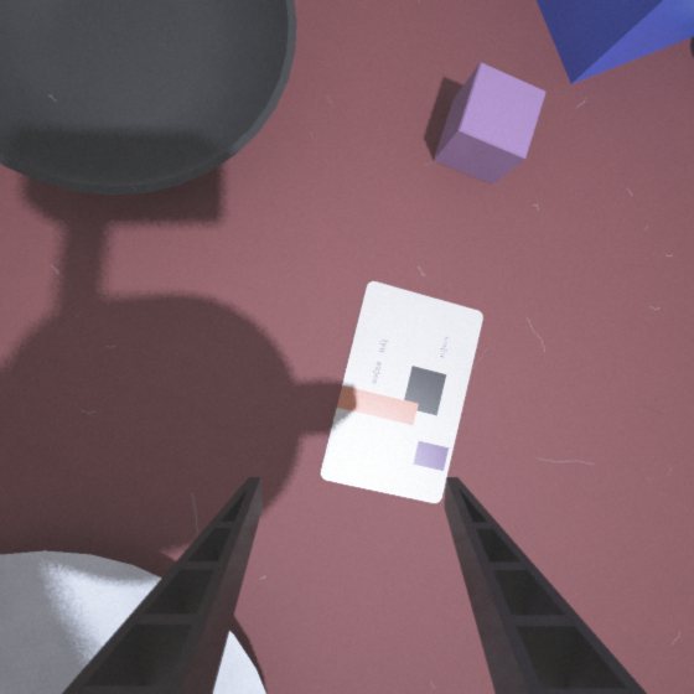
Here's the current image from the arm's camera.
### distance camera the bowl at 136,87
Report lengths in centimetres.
Estimated at 19 centimetres.

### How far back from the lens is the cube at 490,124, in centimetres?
Somewhere near 19 centimetres.

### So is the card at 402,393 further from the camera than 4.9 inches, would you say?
yes

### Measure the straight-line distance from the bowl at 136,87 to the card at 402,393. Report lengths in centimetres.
I'd say 16 centimetres.

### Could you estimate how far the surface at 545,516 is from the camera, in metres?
Around 0.22 metres.

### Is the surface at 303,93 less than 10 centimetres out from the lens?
no

